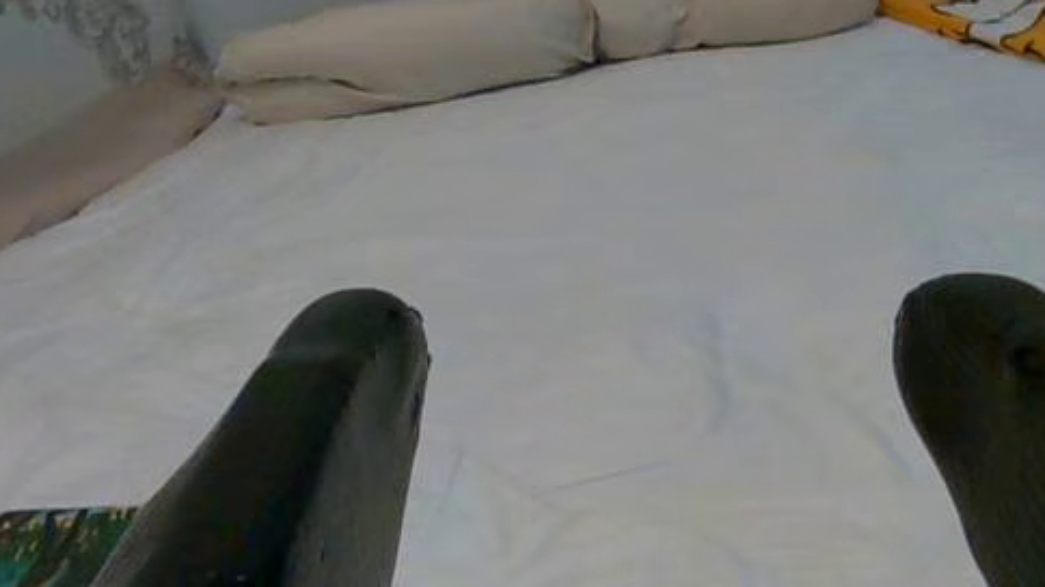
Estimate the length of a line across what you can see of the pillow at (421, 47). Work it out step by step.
Actual size ≈ 49.0 cm
Edge pixels: (231, 91), (591, 9)
Size in pixels = sqrt((591 - 231)^2 + (91 - 9)^2) = 369 px
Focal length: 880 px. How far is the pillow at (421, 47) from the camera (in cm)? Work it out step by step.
Depth = focal length * actual size / size in pixels = 880 * 49.0 / 369 = 116.9 cm
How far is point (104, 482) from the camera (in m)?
0.459
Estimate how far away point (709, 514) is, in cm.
36.2
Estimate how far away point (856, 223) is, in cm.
58.8
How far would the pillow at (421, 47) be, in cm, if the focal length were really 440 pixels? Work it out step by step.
Depth = focal length * actual size / size in pixels = 440 * 49.0 / 369 = 58.4 cm
